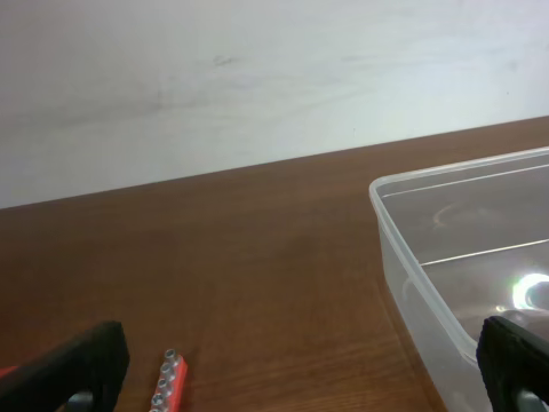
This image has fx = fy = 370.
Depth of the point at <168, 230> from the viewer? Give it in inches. 20in
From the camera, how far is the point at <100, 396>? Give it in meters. 0.09m
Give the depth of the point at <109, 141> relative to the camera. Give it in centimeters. 61cm
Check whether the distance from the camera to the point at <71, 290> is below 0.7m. Yes
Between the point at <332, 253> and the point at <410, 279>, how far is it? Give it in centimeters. 18cm
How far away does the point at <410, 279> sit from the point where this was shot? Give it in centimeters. 21cm
